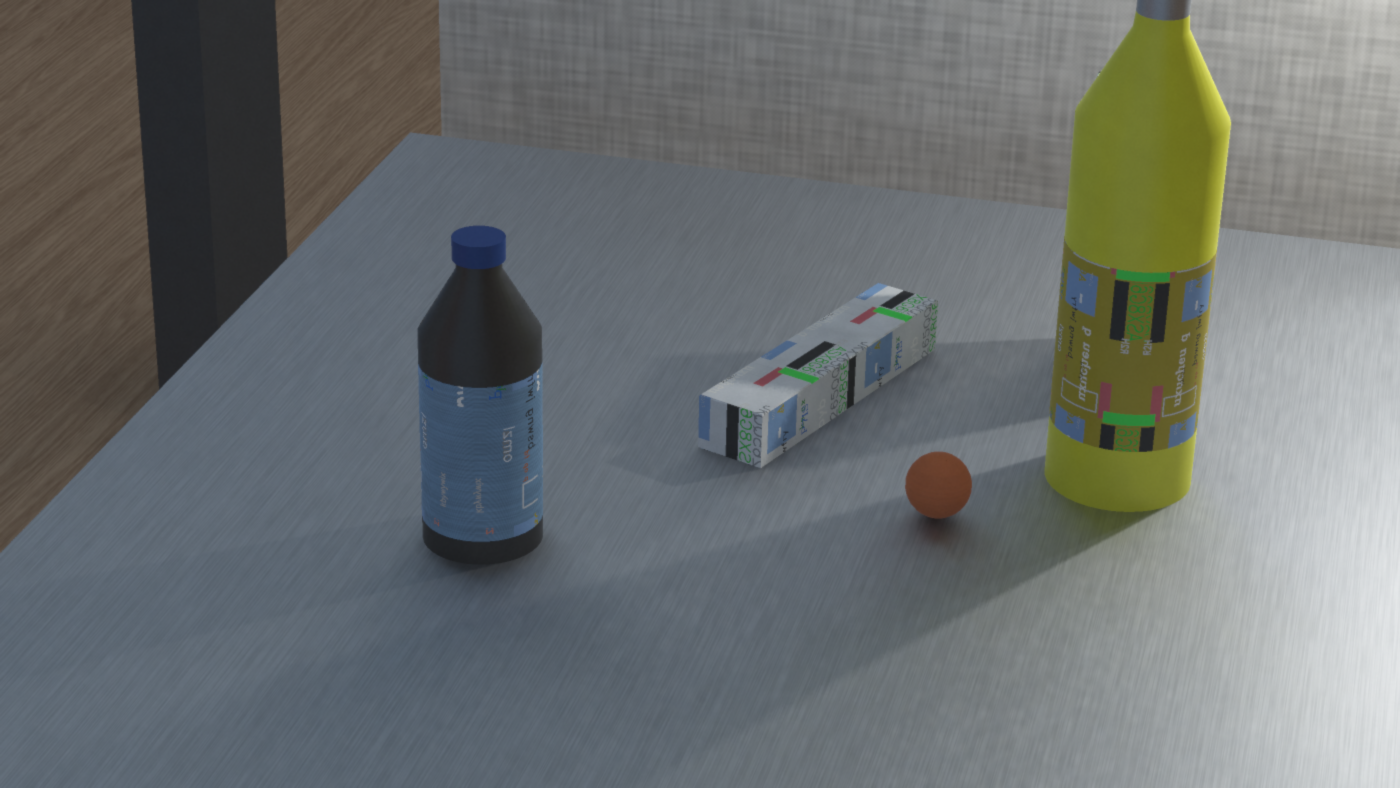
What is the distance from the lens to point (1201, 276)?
1.63m

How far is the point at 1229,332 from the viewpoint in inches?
75.29

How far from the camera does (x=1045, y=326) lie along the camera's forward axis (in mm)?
1915

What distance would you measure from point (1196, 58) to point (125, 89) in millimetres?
3192

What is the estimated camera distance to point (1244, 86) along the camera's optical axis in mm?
2131

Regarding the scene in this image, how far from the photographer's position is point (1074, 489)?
1.69m

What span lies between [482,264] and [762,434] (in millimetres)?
244

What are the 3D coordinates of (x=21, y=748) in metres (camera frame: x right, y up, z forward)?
(-0.343, -0.179, 1.440)

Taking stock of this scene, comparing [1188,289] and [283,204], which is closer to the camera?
[1188,289]

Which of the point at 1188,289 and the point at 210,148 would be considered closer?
the point at 1188,289

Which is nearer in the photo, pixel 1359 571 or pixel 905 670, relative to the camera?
pixel 905 670

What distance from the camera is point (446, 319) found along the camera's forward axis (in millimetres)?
1562

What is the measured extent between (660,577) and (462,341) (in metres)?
0.18

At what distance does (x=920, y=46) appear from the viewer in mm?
2183

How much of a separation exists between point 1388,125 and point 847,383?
1.858 ft

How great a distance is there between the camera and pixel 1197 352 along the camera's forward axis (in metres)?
1.66

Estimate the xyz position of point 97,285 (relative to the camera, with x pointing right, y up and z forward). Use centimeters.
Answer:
(-81.8, 14.7, 386.8)
